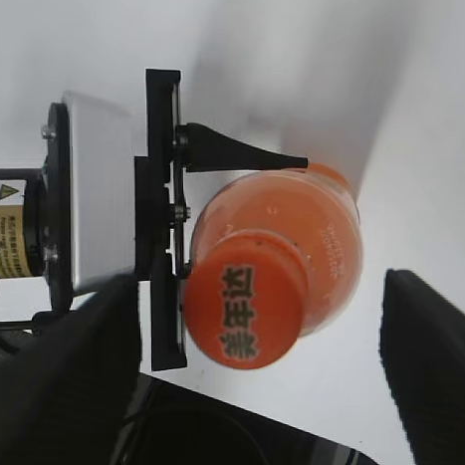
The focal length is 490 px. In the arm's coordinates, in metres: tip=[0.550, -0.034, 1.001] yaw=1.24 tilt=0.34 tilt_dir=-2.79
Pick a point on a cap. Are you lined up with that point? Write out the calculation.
Cap: at (244, 314)
Spot straight below the gripper: (262, 310)
Offset right in the picture ≈ -0.002 m
Offset up in the picture ≈ 0.003 m
Picture right, in the arm's axes = (cos(yaw), sin(yaw)) = (cos(1.24), sin(1.24)) = (0.325, 0.946)
Picture up, in the arm's axes = (-sin(yaw), cos(yaw)) = (-0.946, 0.325)
Move = offset right × picture right + offset up × picture up = -0.002 × (0.325, 0.946) + 0.003 × (-0.946, 0.325) = (-0.003, -0.001) m
New position = tip + move = (0.550, -0.034) + (-0.003, -0.001) = (0.547, -0.035) m
Distance to move = √((-0.003)² + (-0.001)²) = 0.003 m
Lined up (within 0.02 m)? 0.003 < 0.02, so yes
